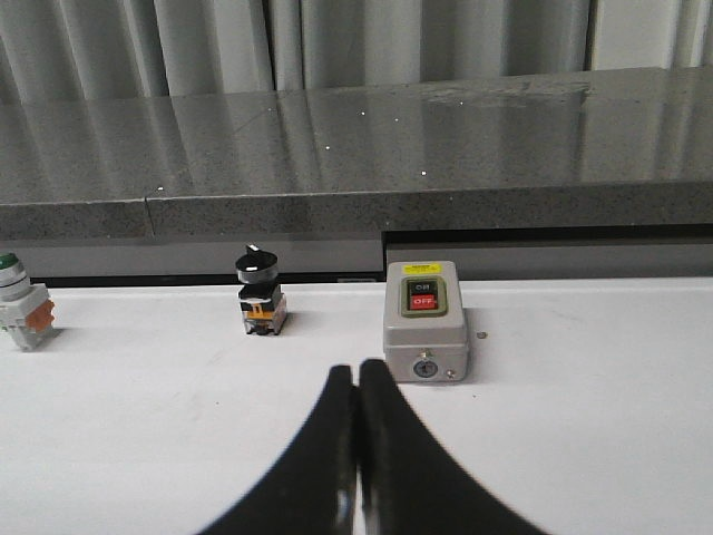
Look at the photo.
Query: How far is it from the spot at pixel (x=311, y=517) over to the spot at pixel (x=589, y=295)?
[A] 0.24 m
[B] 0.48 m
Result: B
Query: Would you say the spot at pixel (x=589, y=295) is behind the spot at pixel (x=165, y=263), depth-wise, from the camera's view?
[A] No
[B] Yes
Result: A
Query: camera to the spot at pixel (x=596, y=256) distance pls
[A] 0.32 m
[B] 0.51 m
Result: B
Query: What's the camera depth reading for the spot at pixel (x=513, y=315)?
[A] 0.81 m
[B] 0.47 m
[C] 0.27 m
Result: B
